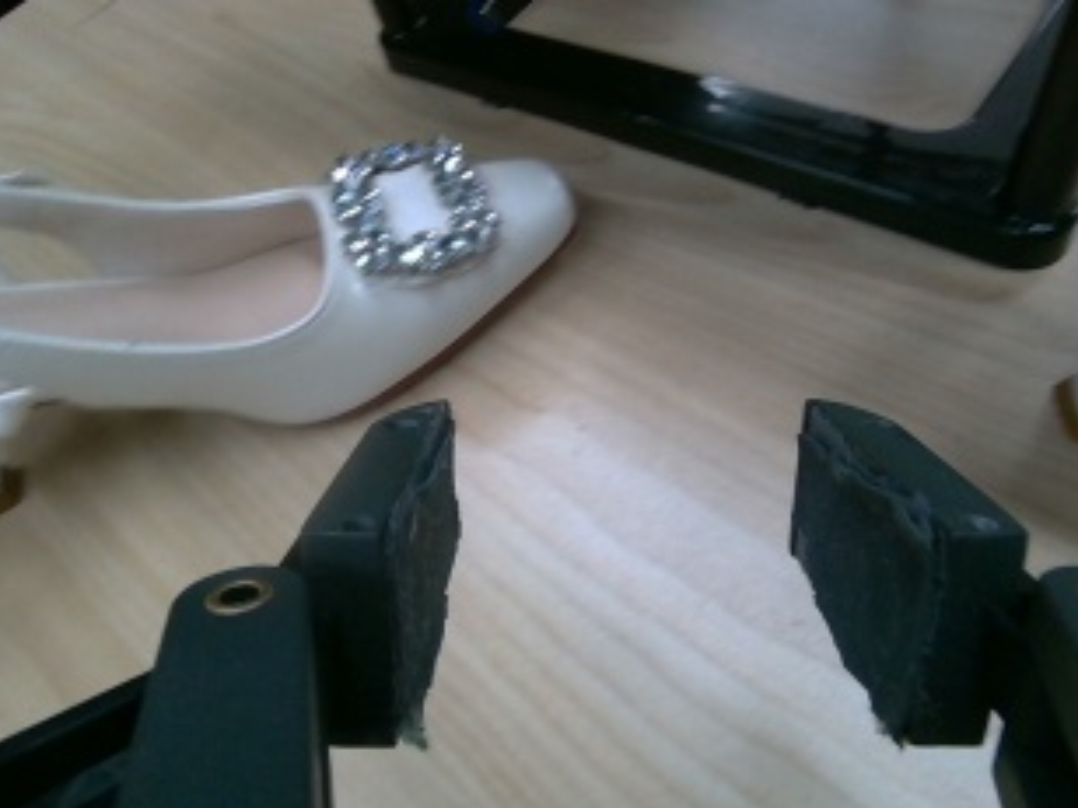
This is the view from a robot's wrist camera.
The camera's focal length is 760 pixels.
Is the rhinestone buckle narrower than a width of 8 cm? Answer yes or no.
Yes.
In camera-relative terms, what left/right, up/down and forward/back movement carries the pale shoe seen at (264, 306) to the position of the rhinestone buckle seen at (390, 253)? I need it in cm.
right: 4.5, then up: 1.0, then back: 2.7
